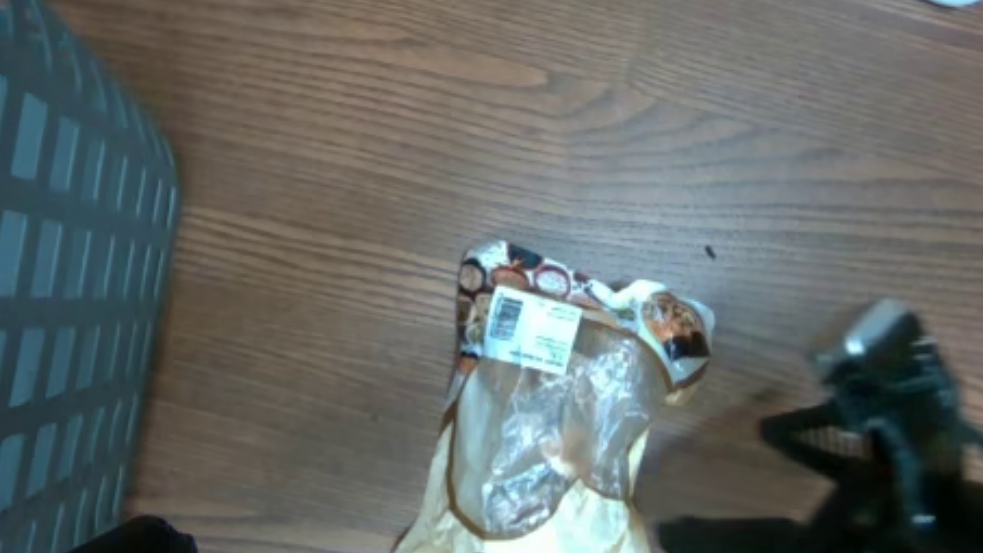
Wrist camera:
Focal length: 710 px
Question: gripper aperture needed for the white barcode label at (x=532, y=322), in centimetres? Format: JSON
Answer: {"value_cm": 4.7}

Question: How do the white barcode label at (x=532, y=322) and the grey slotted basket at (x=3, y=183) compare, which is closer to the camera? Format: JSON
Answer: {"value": "grey slotted basket"}

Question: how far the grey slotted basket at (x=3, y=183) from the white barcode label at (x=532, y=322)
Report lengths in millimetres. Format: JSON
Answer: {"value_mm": 240}

